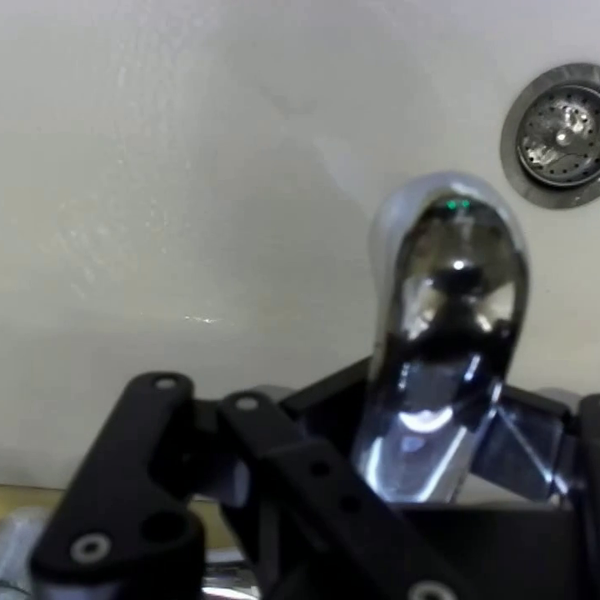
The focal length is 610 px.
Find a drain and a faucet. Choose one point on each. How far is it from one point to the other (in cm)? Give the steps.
Drain: at (568, 136), depth ≈ 48.4 cm
Faucet: at (447, 247), depth ≈ 12.7 cm
Gap in the image plane ≈ 23.0 cm
Depth gap = 48.4 - 12.7 = 35.7 cm
Straight-line distance = √(gap in the image plane² + depth gap²) = √(23.0² + 35.7²) = 42.5 cm
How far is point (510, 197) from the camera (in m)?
0.496
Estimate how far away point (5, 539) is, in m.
0.206
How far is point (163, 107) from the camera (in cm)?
45.4
